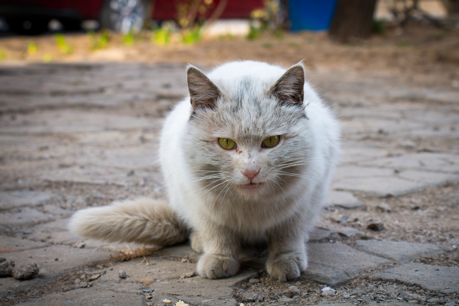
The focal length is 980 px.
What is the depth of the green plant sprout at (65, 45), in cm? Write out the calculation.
Endpoints: (55, 35), (70, 53)
Physical span ≈ 6.8 cm
Apparent span = √((70 − 55)² + (53 − 35)²) = 23 px
Depth = focal length × physical span / apparent span = 980 × 6.8 / 23 = 289.7 cm
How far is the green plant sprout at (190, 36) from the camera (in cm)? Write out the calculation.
Endpoints: (181, 34), (201, 34)
Physical span ≈ 6.2 cm
Apparent span = 201 − 181 = 20 px
Depth = focal length × physical span / apparent span = 980 × 6.2 / 20 = 303.8 cm
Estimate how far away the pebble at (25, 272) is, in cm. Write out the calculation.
Endpoints: (12, 275), (38, 268)
Physical span ≈ 2.6 cm
Apparent span = √((38 − 12)² + (275 − 268)²) = 27 px
Depth = focal length × physical span / apparent span = 980 × 2.6 / 27 = 94.4 cm
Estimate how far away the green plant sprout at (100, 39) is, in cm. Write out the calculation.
Endpoints: (88, 34), (109, 34)
Physical span ≈ 6.5 cm
Apparent span = 109 − 88 = 21 px
Depth = focal length × physical span / apparent span = 980 × 6.5 / 21 = 303.3 cm
